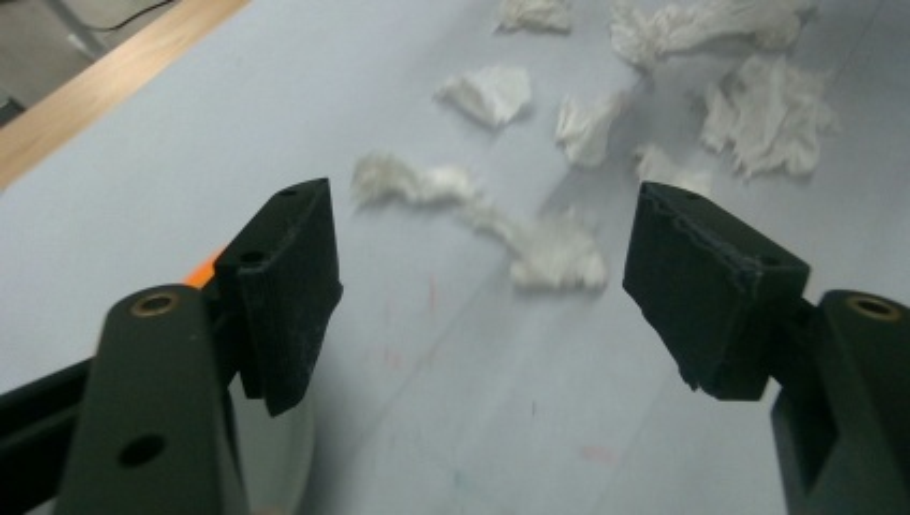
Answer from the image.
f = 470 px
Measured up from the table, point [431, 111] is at 0 cm.
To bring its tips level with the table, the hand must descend 12 cm.
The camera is 21 cm above the table.
